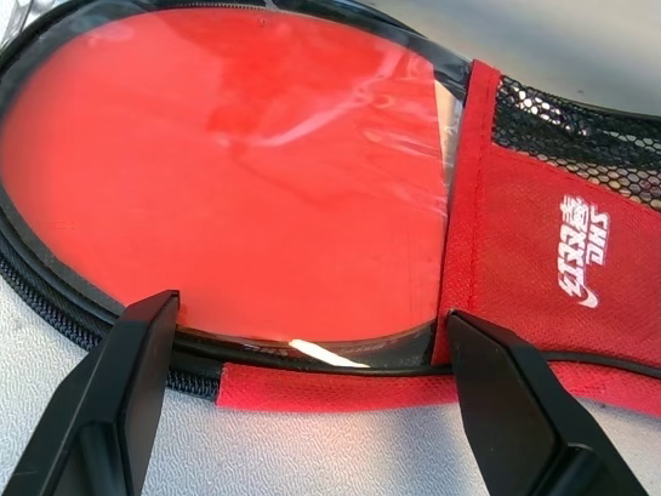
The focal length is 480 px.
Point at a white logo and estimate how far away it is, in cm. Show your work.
Location: (583, 224)
Edge pixels: (558, 250), (605, 253)
Apparent size = sqrt((605 - 558)**2 + (253 - 250)**2) = 47 px
Physical size ~ 1.5 cm
Depth = focal length * physical size / apparent size = 480 * 1.5 / 47 = 15.3 cm
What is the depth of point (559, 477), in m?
0.078
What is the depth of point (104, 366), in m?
0.085
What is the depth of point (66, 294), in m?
0.122
